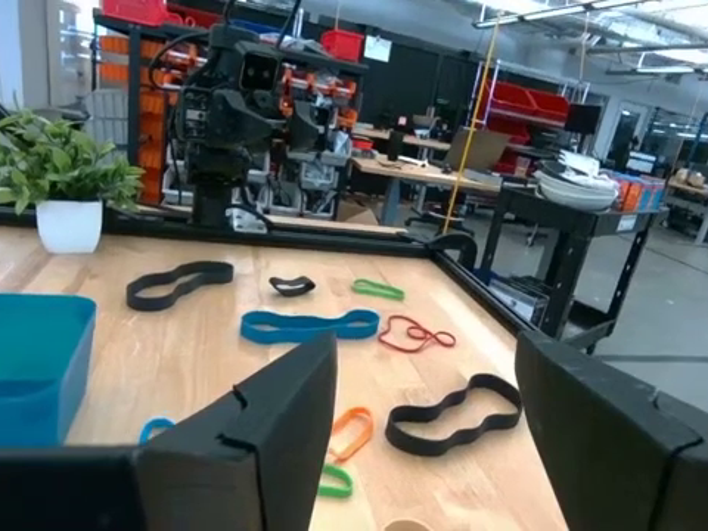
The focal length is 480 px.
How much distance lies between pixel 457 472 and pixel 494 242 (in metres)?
1.82

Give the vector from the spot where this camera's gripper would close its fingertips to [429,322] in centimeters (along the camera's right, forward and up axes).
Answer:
(7.6, 46.3, -4.9)

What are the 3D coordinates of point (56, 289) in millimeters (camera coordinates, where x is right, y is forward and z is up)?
(-303, 503, -25)

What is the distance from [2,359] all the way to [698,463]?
423mm

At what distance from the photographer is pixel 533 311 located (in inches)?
75.75

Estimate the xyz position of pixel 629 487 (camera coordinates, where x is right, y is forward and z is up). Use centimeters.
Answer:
(3.9, 6.4, -3.1)

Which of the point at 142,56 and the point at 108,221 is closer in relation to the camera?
the point at 108,221

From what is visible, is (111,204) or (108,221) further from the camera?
(108,221)

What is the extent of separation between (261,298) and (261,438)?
1.667ft

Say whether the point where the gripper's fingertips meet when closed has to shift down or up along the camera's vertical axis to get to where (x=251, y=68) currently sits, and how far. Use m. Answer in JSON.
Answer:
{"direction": "up", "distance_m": 0.244}

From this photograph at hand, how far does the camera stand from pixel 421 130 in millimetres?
4350

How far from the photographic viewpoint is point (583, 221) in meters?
1.75

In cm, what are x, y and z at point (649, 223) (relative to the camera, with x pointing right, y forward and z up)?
(134.4, 209.9, 19.1)

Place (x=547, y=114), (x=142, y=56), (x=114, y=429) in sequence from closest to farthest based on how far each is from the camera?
(x=114, y=429) → (x=142, y=56) → (x=547, y=114)

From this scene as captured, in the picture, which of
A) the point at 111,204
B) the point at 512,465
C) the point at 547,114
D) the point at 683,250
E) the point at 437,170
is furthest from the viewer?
the point at 683,250

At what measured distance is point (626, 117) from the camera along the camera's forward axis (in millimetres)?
4865

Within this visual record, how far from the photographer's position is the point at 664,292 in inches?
141.05

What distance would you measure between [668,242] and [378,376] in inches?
235.61

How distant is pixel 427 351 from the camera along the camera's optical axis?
1.645ft

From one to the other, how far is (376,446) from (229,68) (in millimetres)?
457

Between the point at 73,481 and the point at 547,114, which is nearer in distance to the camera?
the point at 73,481

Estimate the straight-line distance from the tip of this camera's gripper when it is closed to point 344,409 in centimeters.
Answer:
29.7

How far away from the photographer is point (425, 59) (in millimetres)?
4370

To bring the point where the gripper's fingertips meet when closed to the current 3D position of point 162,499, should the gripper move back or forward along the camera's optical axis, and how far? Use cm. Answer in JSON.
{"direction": "back", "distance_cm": 6.9}

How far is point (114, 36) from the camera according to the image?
7.496ft

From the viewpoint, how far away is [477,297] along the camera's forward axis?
667mm

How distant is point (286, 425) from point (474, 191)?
7.932 feet
